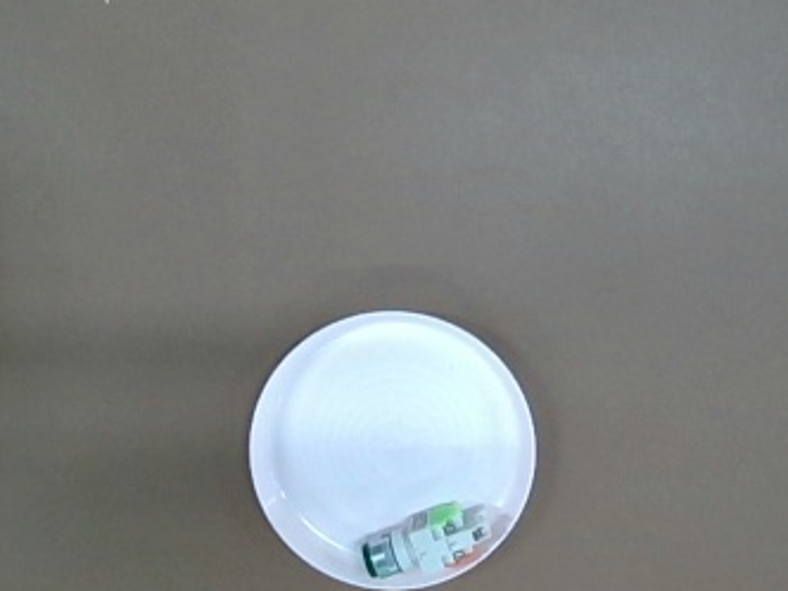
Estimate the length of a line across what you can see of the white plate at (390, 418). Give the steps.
Real size ≈ 18.3 cm
Opposite edges: (294, 550), (492, 352)
Size in the image = √((492 − 294)² + (550 − 352)²) = 280 px
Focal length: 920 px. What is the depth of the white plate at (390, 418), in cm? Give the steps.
Depth = focal length × real size ÷ size in the image = 920 × 18.3 ÷ 280 = 60.1 cm
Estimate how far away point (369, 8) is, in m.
0.579
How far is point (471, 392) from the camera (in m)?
0.602
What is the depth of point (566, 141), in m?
0.591
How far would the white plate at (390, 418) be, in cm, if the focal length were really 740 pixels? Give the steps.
Depth = focal length × real size ÷ size in the image = 740 × 18.3 ÷ 280 = 48.4 cm
